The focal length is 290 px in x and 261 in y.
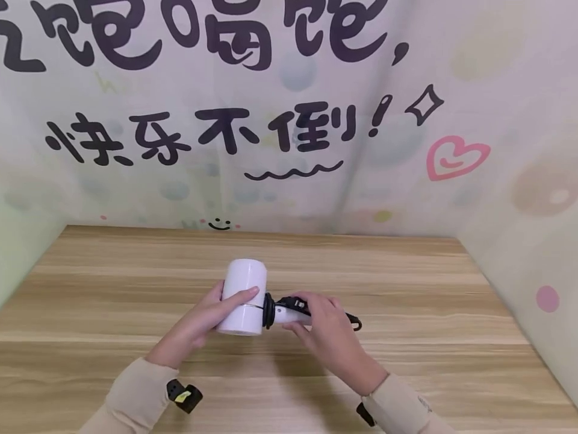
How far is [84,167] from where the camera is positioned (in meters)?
0.543

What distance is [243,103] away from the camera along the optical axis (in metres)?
0.478

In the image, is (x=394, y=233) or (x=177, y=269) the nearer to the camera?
(x=177, y=269)

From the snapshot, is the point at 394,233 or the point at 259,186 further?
the point at 394,233

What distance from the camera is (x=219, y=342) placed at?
51.2cm

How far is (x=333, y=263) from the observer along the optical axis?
0.675 metres

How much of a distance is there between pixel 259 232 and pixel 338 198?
0.711 ft

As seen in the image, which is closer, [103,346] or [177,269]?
[103,346]

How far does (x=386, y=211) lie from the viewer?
2.438 ft

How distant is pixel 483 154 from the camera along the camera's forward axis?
61.1 centimetres

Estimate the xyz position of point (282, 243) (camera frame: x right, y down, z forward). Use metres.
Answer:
(-0.016, 0.071, 0.702)

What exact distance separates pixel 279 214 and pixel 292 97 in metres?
0.298

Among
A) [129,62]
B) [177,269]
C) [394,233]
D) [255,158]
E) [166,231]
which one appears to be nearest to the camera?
[129,62]

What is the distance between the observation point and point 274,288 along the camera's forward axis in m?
0.594

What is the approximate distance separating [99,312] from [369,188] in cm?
62.7

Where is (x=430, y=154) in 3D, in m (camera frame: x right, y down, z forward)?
(0.293, -0.144, 0.615)

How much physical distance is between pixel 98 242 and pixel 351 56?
25.97 inches

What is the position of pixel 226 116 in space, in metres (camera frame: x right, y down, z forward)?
(-0.109, -0.193, 0.497)

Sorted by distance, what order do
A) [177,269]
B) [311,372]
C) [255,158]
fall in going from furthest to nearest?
[177,269] > [255,158] > [311,372]

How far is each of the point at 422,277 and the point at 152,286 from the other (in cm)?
60.1

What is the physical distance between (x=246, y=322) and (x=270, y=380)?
12.7cm

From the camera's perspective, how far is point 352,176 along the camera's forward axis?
2.025 feet

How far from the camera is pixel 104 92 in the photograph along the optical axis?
0.423 m
